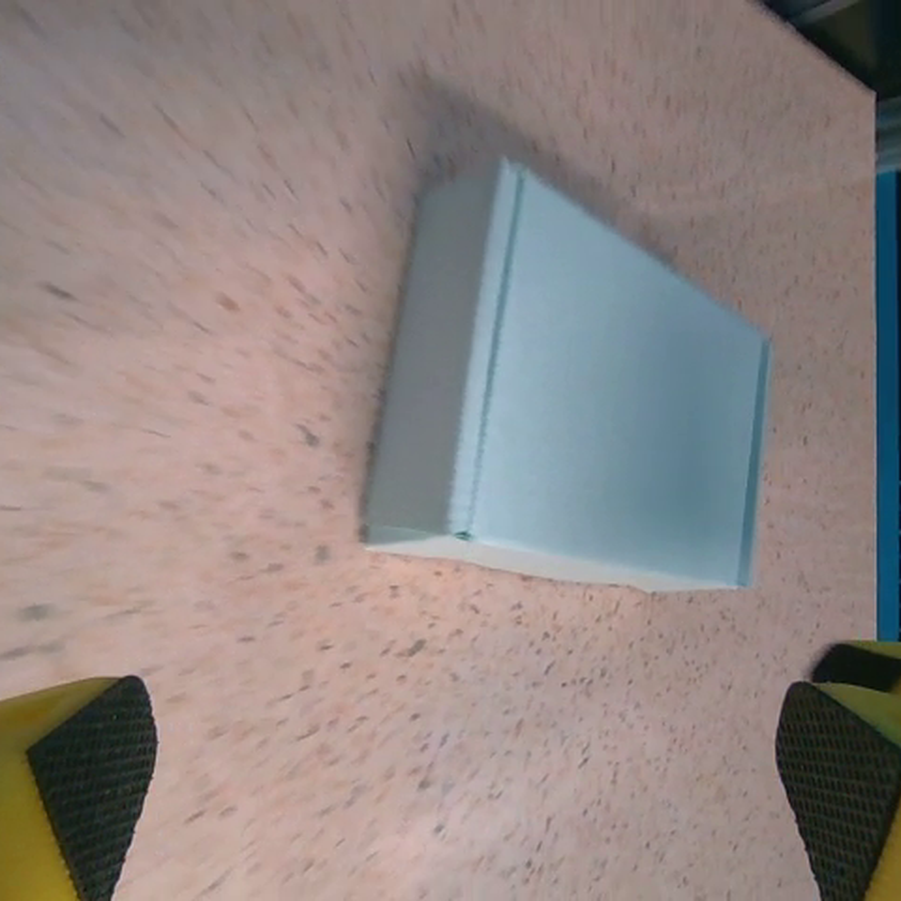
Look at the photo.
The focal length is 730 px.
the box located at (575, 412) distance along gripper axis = 13 cm
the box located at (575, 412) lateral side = Right
